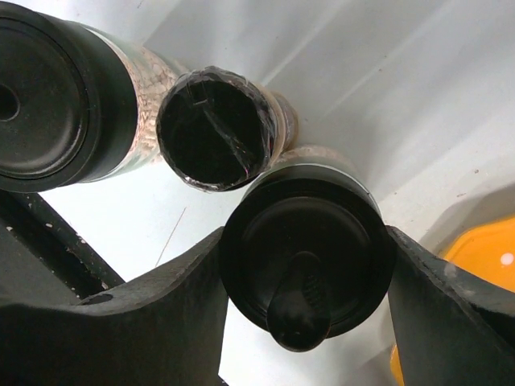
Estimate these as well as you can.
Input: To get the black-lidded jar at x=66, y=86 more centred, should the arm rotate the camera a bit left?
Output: yes
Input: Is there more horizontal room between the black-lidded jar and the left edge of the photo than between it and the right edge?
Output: no
